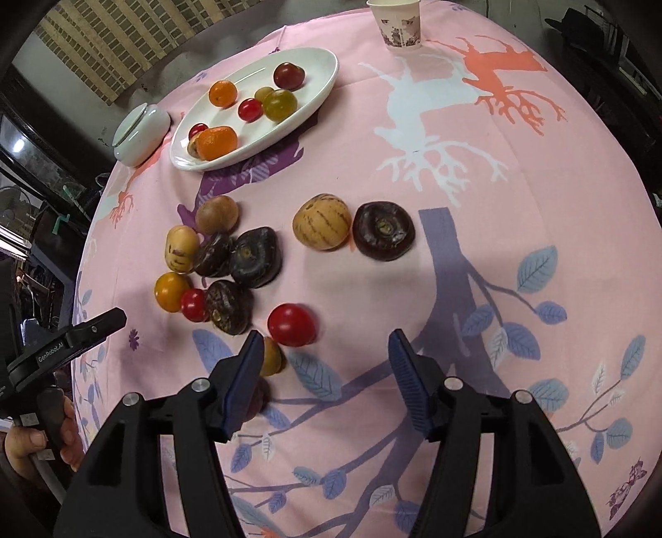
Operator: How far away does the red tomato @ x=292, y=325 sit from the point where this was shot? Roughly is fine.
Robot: 0.16 m
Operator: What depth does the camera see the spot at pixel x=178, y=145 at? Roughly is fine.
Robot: 0.29 m
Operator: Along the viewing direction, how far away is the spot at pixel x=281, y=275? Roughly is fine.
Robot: 0.20 m
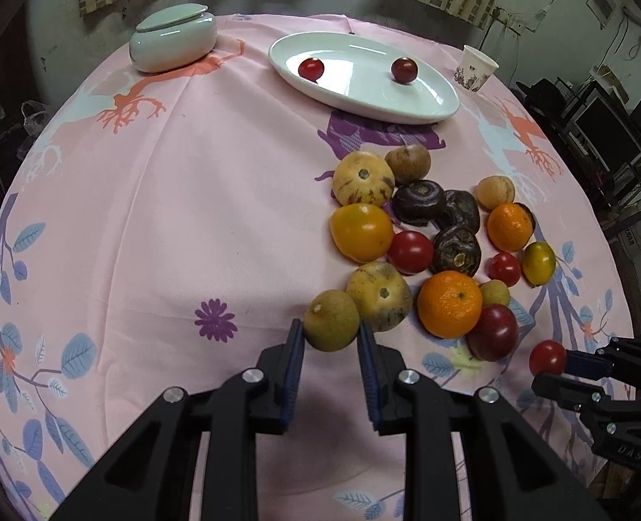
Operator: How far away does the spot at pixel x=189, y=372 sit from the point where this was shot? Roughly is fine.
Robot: 0.13 m
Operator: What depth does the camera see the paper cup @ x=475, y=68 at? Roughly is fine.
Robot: 0.31 m
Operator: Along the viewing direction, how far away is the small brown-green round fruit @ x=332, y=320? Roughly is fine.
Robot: 0.11 m
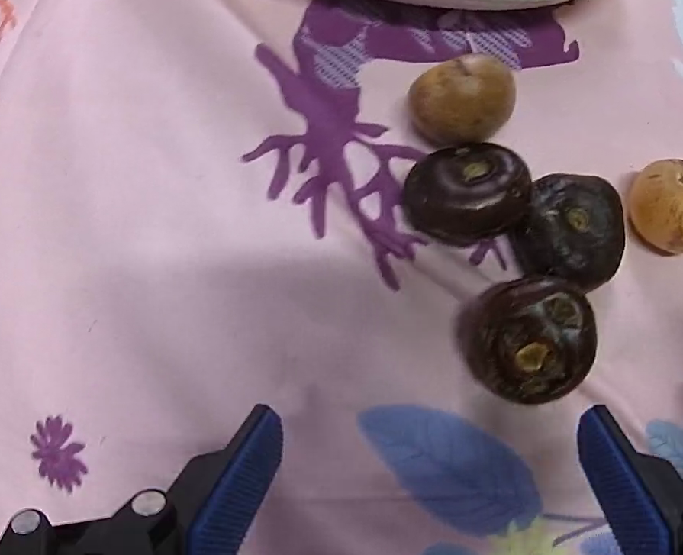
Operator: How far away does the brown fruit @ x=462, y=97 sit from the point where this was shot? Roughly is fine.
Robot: 0.15 m
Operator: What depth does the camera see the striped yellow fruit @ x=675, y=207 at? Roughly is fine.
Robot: 0.15 m
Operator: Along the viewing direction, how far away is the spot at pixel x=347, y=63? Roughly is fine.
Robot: 0.19 m
